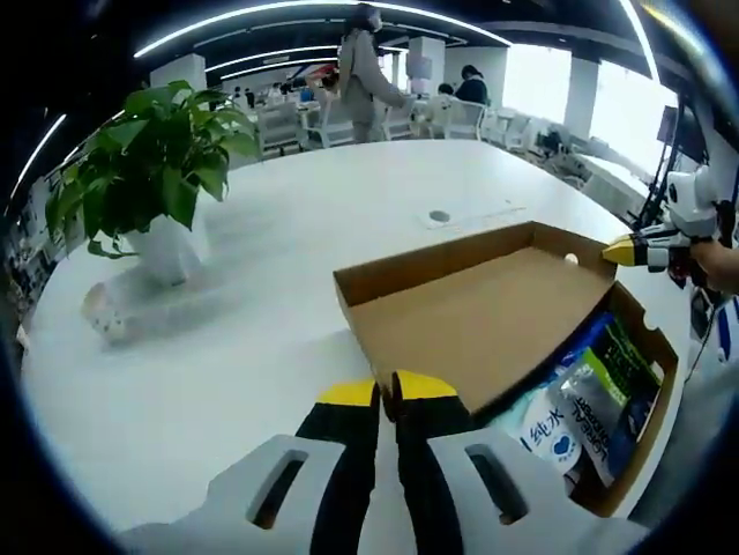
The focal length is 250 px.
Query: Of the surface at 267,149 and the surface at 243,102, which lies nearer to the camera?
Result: surface at 267,149
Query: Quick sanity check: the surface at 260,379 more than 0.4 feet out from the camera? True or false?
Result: true
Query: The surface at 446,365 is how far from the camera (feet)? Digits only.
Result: 0.5
